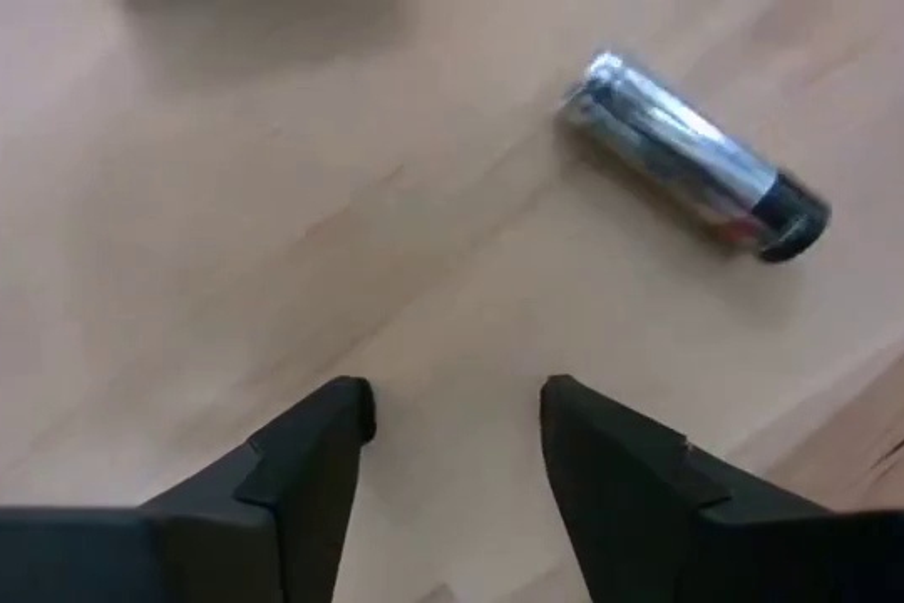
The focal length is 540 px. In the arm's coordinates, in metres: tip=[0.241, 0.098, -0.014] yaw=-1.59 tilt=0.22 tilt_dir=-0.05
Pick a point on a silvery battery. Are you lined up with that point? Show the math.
Silvery battery: pixel (695, 154)
Where the gripper would land: (456, 397)
Error right in the image ≈ 0.040 m
Error up in the image ≈ 0.048 m
Image right, in the arm's axes = (cos(yaw), sin(yaw)) = (cos(-1.59), sin(-1.59)) = (-0.019, -1.000)
Image up, in the arm's axes = (-sin(yaw), cos(yaw)) = (1.000, -0.019)
Move = error right · image right + error up · image up = 0.040 · (-0.019, -1.000) + 0.048 · (1.000, -0.019) = (0.047, -0.041) m
New position = tip + move = (0.241, 0.098) + (0.047, -0.041) = (0.288, 0.057) m
Length of the move = √(0.047² + (-0.041)²) = 0.062 m
Lined up (within 0.02 m)? 0.062 ≥ 0.02, so no
